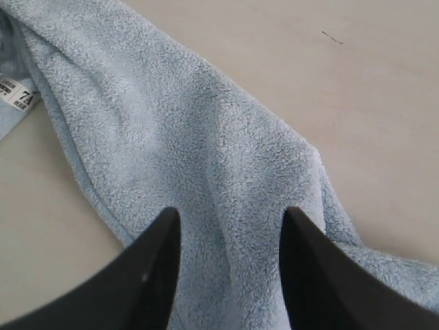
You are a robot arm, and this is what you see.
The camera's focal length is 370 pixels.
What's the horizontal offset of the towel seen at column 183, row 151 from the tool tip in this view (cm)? left by 3.8 cm
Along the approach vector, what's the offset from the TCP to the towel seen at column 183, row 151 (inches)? roughly 6.7 in
